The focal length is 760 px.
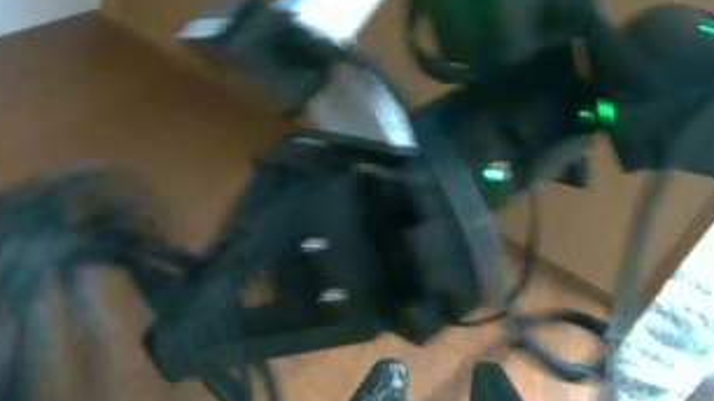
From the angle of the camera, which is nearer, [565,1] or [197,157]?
[565,1]

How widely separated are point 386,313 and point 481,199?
5.8 cm

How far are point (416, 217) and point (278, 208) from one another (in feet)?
0.16

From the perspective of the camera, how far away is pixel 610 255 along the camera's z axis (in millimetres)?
985

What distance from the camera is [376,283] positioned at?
0.28 metres

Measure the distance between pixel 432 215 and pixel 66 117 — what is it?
2.162ft

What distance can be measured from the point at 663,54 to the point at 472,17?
82 millimetres

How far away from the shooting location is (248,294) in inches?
10.92

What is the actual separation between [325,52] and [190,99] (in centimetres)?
74.6

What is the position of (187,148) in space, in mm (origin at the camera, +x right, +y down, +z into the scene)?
(-187, -61, 880)

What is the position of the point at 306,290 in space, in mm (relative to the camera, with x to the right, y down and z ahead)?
(-17, 32, 279)

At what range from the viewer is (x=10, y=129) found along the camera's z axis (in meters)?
0.77

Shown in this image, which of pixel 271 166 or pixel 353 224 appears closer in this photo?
pixel 353 224

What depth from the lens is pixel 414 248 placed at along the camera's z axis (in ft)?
0.87

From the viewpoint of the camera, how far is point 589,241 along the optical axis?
38.81 inches

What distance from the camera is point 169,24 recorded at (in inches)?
41.43

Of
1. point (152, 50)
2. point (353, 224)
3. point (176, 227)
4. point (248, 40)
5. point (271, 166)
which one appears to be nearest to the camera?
point (248, 40)

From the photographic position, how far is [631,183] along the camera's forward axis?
0.94m

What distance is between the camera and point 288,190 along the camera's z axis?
0.28 meters

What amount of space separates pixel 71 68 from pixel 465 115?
724mm

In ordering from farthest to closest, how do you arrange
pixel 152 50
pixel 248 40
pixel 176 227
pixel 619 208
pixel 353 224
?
pixel 152 50 > pixel 619 208 > pixel 176 227 > pixel 353 224 > pixel 248 40

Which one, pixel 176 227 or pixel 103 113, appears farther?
pixel 103 113

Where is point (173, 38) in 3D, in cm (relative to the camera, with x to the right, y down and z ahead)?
(-24.6, -22.2, 105.4)
